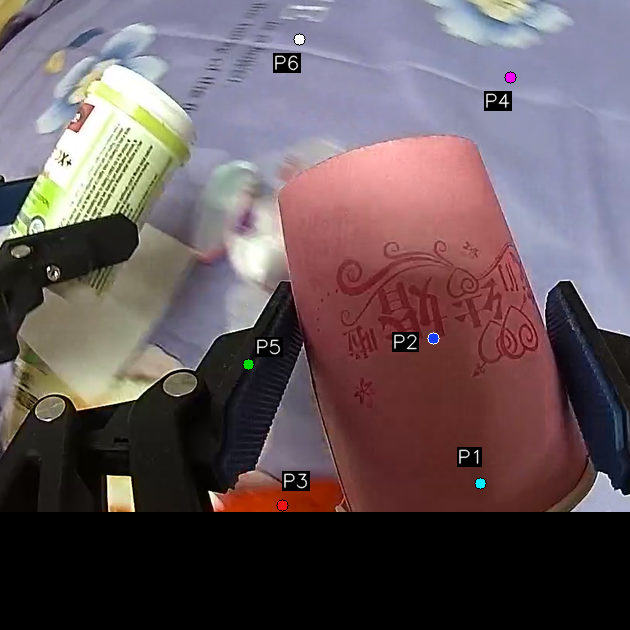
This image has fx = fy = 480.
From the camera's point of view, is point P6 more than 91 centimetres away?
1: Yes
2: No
2

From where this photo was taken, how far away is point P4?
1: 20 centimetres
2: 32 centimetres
2

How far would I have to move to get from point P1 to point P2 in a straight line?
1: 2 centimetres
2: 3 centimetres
2

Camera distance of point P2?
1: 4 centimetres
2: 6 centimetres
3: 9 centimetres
3

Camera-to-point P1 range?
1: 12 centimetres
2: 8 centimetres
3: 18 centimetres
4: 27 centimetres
2

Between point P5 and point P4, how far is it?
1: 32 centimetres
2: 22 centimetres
1

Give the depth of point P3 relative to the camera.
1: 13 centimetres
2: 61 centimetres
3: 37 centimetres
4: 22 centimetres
4

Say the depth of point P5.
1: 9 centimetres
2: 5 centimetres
1

